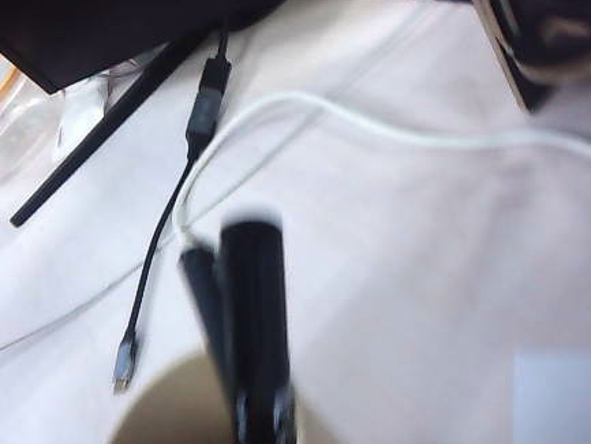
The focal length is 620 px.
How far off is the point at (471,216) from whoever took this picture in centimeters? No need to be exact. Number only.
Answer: 29
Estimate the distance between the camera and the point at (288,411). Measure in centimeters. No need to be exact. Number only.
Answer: 15
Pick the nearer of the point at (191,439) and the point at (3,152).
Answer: point at (191,439)
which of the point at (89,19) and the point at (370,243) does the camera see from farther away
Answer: point at (89,19)
